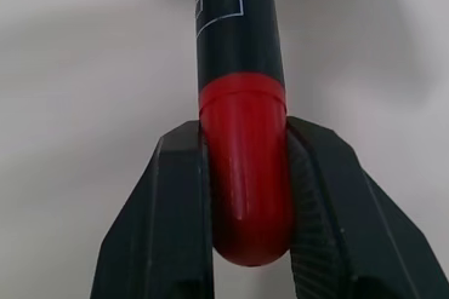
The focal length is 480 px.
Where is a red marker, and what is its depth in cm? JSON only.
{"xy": [239, 50], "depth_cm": 9.5}
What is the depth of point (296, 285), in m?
0.077
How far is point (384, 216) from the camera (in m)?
0.065
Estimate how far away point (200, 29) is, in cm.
10.3
